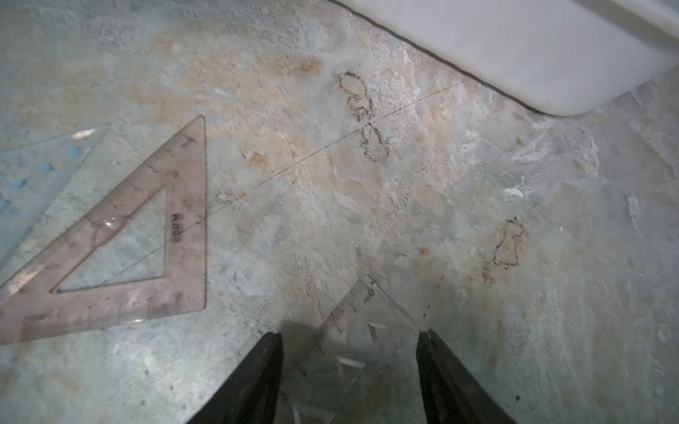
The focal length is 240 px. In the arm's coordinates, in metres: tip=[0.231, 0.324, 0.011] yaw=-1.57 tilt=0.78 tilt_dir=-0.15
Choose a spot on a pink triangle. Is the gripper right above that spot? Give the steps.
Pink triangle: pixel (146, 234)
Spot straight below the gripper: (343, 340)
Gap right in the image ≈ -0.085 m
Gap up in the image ≈ 0.039 m
Image right, in the arm's axes = (cos(yaw), sin(yaw)) = (cos(-1.57), sin(-1.57)) = (0.001, -1.000)
Image up, in the arm's axes = (-sin(yaw), cos(yaw)) = (1.000, 0.001)
Move = gap right × image right + gap up × image up = -0.085 × (0.001, -1.000) + 0.039 × (1.000, 0.001) = (0.039, 0.085) m
New position = tip + move = (0.231, 0.324) + (0.039, 0.085) = (0.270, 0.409) m
Length of the move = √(0.039² + 0.085²) = 0.094 m
Lined up (within 0.02 m)? 0.094 ≥ 0.02, so no
